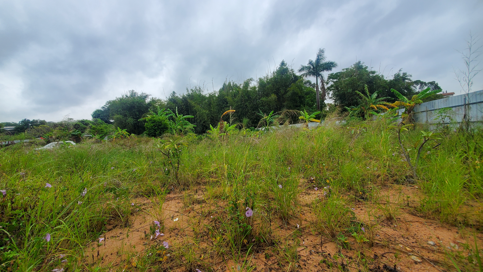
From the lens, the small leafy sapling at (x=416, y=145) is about 4.53m away.
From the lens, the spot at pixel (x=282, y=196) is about 4.01m away.
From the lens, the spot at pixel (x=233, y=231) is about 3.65m away.
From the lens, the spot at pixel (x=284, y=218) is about 3.97m away.
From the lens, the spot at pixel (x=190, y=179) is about 4.95m away.
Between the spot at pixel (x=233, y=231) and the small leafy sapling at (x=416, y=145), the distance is 4.73m.
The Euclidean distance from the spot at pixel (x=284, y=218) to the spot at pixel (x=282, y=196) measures 0.46m.
